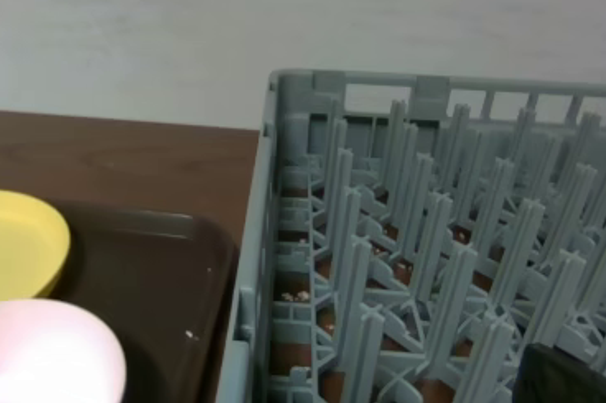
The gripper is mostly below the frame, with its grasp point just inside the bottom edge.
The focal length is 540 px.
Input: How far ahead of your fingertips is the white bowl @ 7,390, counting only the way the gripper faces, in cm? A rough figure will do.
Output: 14 cm ahead.
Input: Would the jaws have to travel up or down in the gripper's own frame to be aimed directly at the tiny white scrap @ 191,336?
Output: For pointing at the tiny white scrap @ 191,336, the required vertical shift in the gripper frame is down.
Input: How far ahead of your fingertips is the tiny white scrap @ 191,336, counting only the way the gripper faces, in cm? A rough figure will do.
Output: 20 cm ahead.
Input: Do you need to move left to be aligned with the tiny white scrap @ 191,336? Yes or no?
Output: yes
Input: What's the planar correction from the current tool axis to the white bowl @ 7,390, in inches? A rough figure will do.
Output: To center the white bowl @ 7,390 on the tool axis, the gripper moves 5 in left and 5 in down.
